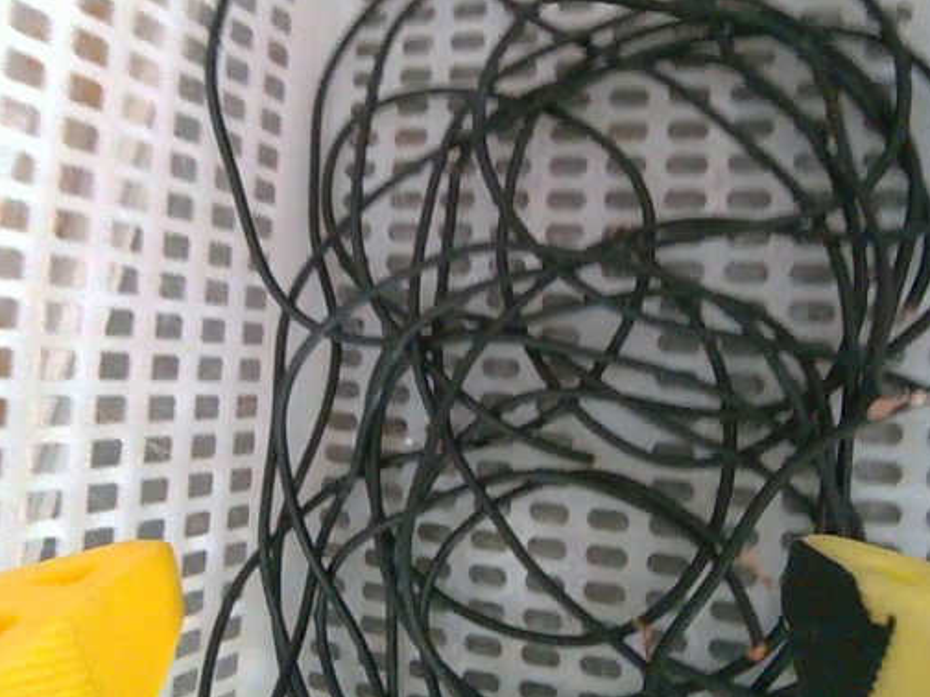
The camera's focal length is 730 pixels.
| the white basket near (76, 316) offset left or right of the jaws (centimeters) | left: 9.0 |
| the white basket depth value (centimeters) | 16.5 |
